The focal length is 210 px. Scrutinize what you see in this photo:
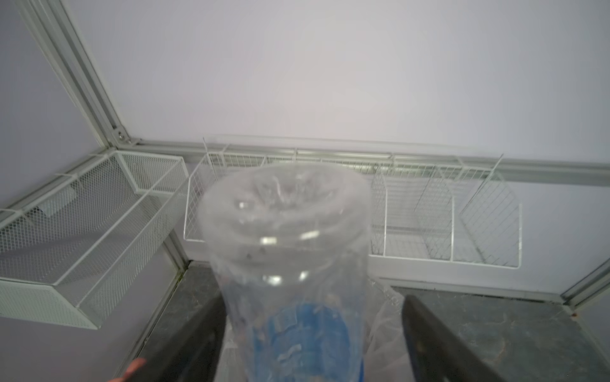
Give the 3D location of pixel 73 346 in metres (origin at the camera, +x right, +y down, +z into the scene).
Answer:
(-0.456, 0.285, 0.415)

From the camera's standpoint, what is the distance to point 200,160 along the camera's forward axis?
1.520 ft

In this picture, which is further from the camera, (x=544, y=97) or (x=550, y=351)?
(x=550, y=351)

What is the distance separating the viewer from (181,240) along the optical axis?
66.0cm

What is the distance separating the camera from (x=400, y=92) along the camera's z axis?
36.5cm

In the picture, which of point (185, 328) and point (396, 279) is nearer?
point (185, 328)

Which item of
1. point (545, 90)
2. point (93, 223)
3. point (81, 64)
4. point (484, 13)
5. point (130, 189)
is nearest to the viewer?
point (484, 13)

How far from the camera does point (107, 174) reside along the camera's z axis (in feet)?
1.42

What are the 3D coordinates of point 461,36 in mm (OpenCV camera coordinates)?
(224, -208, 315)

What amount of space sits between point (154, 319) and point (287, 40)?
0.72m

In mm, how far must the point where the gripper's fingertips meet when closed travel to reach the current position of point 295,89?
355

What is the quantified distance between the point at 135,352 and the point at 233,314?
0.61 metres

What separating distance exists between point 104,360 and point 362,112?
29.05 inches

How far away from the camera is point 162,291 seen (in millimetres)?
641

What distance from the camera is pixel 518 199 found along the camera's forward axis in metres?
0.47

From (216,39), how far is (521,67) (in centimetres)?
48.0

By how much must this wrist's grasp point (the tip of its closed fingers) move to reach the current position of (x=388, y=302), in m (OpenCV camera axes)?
(0.124, 0.114, 0.238)

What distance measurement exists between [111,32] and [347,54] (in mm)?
393

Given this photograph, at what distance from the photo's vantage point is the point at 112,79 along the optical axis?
1.309 feet

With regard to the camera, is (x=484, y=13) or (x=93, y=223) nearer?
(x=484, y=13)

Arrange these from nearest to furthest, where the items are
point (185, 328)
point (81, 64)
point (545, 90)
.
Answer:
point (185, 328)
point (545, 90)
point (81, 64)

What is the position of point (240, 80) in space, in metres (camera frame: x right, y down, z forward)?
(-0.120, -0.177, 0.377)

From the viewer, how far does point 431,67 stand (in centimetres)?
34.1

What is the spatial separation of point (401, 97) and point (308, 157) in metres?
0.19

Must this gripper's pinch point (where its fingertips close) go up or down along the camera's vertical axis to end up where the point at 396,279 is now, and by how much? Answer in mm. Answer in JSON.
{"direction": "down", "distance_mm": 210}

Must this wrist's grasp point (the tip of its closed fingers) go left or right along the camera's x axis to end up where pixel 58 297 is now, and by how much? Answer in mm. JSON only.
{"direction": "left", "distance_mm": 290}

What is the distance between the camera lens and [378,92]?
36.8cm
